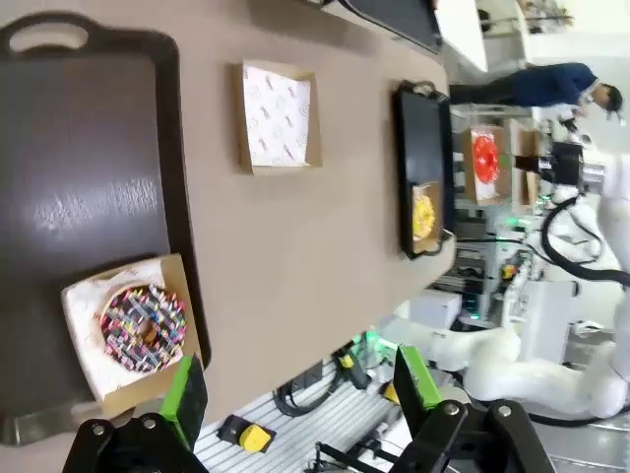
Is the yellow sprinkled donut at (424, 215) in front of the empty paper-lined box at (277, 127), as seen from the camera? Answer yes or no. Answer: No
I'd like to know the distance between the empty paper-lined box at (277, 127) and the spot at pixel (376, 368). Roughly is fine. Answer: It's about 76 cm.
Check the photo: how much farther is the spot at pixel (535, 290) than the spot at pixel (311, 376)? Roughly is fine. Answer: The spot at pixel (535, 290) is farther by 135 cm.
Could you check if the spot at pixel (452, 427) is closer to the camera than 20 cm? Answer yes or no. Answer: Yes
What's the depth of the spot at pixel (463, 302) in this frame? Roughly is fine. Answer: Its depth is about 246 cm.
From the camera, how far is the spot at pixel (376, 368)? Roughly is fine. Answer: Roughly 97 cm.
